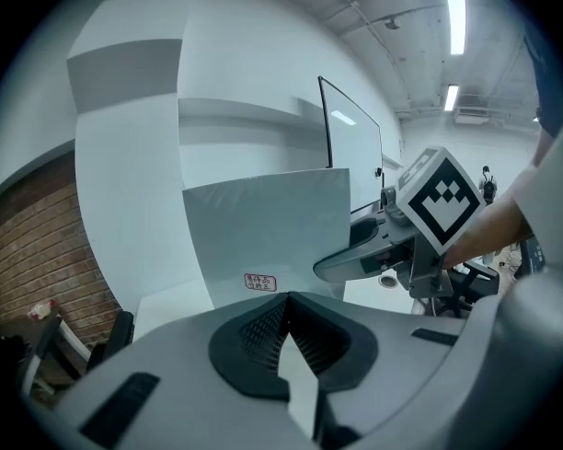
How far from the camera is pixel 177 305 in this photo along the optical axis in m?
0.353

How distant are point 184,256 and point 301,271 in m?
0.485

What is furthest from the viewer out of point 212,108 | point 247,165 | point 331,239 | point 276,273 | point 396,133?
point 396,133

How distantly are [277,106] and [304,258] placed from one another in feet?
2.614

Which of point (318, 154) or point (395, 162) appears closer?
point (318, 154)

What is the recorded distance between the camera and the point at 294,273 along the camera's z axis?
0.173 metres

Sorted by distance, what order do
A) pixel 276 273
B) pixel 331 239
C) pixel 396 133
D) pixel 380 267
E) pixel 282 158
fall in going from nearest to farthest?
pixel 380 267
pixel 331 239
pixel 276 273
pixel 282 158
pixel 396 133

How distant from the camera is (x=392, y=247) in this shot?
0.336 ft

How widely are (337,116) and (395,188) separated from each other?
0.869 metres

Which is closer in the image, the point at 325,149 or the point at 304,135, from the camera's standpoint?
the point at 304,135

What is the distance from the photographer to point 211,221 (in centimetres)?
18.2

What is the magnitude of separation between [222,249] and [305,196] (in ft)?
0.452

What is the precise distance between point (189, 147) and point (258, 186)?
635 mm

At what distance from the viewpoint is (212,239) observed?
0.190 metres

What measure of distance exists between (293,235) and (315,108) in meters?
1.027

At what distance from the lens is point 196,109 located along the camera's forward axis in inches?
18.15

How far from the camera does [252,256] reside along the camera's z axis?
0.595ft

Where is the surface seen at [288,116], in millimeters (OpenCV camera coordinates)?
(38, -634, 690)

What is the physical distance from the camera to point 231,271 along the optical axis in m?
0.197

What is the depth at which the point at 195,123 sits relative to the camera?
1.700ft

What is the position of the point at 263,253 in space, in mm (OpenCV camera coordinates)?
(-23, 37, 177)

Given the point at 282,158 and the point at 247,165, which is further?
the point at 282,158

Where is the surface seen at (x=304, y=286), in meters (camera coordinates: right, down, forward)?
(0.031, 0.082, 0.172)
